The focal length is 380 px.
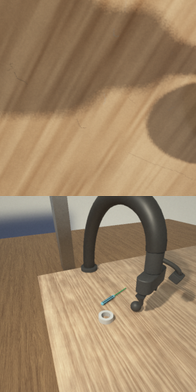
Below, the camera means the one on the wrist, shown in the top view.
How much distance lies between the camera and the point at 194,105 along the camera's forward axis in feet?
0.504

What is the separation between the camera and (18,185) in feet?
0.579

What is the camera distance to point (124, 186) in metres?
0.175

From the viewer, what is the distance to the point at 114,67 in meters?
0.147

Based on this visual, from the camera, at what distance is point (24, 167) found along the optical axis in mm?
171

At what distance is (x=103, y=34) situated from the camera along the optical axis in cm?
14.1

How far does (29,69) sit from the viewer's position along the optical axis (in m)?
0.149

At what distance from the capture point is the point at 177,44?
0.142 metres
